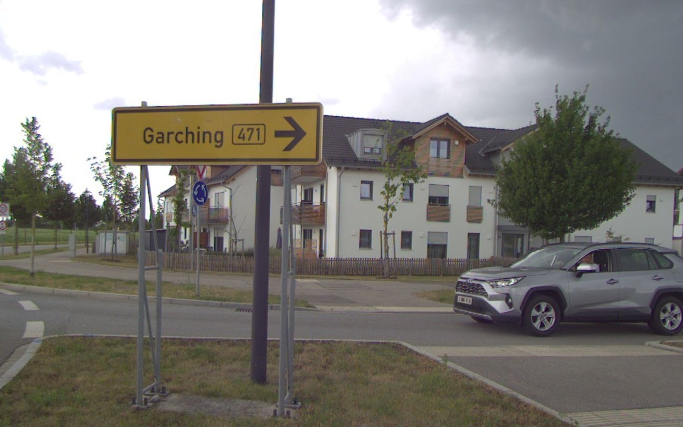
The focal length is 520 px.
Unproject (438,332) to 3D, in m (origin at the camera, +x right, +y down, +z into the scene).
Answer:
(1.60, 1.91, 8.84)

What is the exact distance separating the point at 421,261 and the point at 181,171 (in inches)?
1013

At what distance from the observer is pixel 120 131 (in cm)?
409

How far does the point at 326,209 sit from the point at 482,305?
913 inches

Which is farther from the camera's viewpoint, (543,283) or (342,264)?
(342,264)

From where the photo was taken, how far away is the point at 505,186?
19.8 m

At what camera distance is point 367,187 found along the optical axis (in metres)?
32.6

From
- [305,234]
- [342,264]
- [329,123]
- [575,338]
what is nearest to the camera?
[329,123]

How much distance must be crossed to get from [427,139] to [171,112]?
30838 mm

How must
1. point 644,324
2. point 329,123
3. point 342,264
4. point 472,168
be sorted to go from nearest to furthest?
1. point 329,123
2. point 644,324
3. point 342,264
4. point 472,168

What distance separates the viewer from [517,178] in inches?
743

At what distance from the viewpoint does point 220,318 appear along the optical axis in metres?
8.93

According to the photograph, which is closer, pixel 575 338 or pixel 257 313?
pixel 575 338

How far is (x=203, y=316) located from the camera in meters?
9.11

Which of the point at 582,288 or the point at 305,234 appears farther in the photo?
the point at 305,234

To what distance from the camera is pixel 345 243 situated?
31908 mm

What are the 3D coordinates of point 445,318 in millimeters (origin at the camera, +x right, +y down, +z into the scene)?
(2028, 2013, 10542)

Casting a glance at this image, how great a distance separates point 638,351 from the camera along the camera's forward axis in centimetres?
770

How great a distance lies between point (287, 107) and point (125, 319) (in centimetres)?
595

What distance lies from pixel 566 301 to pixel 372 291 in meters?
6.99

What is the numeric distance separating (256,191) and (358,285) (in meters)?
26.3

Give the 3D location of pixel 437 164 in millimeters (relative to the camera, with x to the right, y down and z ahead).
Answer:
(5926, -2920, 33952)

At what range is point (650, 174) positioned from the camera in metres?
39.0
